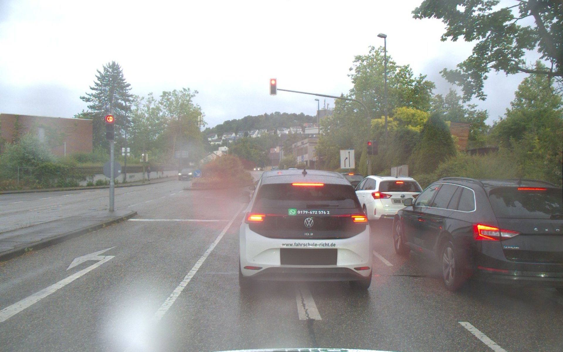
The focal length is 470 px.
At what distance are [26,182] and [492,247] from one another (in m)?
41.4

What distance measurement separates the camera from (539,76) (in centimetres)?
1523

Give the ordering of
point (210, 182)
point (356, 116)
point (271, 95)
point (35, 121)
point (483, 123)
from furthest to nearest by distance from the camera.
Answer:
point (483, 123), point (35, 121), point (356, 116), point (210, 182), point (271, 95)

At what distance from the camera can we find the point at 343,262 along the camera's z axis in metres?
5.74

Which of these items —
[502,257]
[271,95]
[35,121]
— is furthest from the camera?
[35,121]

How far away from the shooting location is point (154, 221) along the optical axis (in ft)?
47.4

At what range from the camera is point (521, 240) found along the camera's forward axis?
17.9 ft

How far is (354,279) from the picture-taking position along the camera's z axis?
581cm

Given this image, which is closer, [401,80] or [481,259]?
[481,259]

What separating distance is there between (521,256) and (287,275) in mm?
2728

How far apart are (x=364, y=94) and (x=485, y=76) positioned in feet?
149

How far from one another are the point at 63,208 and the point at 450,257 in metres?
17.6

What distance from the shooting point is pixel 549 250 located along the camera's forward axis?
17.8 ft

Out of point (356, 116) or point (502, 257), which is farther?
point (356, 116)

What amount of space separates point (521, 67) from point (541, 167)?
4627 millimetres

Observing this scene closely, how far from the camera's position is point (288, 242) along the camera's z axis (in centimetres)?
574

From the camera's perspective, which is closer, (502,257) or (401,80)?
(502,257)

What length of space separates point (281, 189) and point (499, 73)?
11.9 meters

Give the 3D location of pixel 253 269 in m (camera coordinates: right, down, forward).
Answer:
(-0.40, 1.12, 5.77)

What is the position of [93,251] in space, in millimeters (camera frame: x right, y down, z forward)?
(-3724, 1433, 9138)

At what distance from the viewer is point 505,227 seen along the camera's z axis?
5542mm

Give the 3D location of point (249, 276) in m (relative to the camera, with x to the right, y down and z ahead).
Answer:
(-0.44, 1.20, 5.75)

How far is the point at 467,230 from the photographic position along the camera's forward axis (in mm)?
5859
